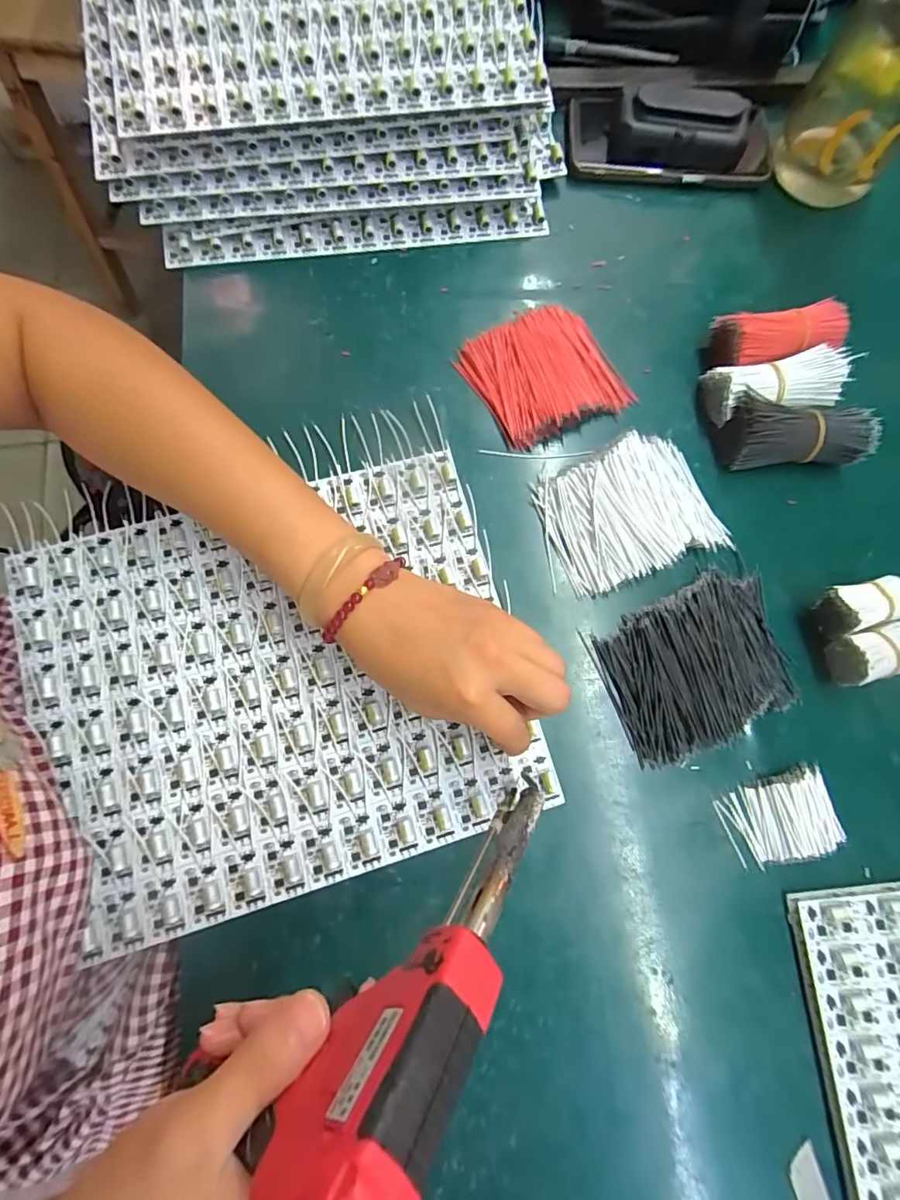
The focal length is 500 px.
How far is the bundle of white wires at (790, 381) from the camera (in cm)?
35.4
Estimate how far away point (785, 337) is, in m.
0.35
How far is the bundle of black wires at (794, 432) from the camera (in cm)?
34.9
